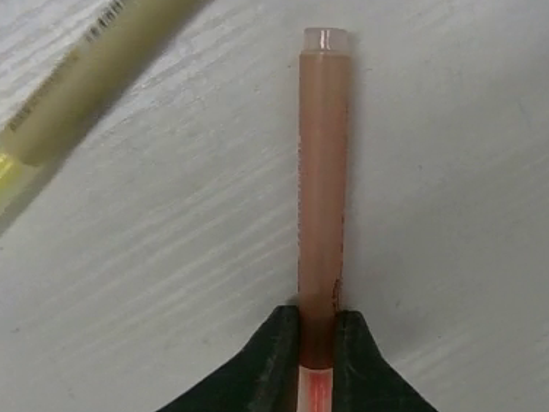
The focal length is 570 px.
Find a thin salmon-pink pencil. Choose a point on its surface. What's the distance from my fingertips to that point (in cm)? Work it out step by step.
Where the fingertips would meet: at (316, 321), depth ≈ 14.9 cm
Thin salmon-pink pencil: at (324, 57), depth ≈ 12.3 cm
Ahead = object depth - fingertip depth = 12.3 - 14.9 = -2.6 cm
Right of the fingertips ≈ 0.3 cm
Down from the fingertips ≈ -6.0 cm
Total distance = √(ahead² + right² + down²) = √((-2.6)² + 0.3² + (-6.0)²) = 6.5 cm
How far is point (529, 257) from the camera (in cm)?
14.5
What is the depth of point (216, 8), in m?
0.126
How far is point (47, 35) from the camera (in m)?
0.126
